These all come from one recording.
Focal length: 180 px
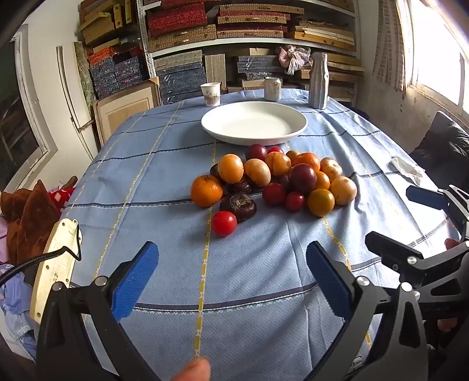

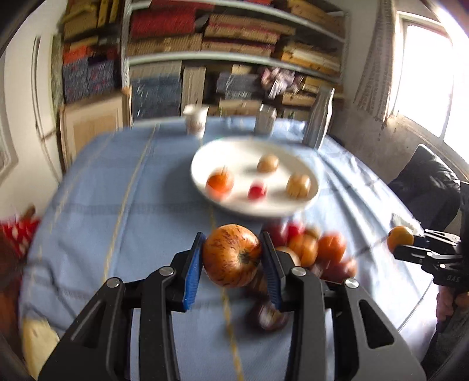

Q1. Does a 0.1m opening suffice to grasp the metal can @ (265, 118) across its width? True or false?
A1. true

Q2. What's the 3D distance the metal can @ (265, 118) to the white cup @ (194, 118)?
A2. about 0.223m

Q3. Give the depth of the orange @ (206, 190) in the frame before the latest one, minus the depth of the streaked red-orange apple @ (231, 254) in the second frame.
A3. 0.151m

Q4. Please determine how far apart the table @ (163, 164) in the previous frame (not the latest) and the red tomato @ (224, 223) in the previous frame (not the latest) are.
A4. about 0.219m

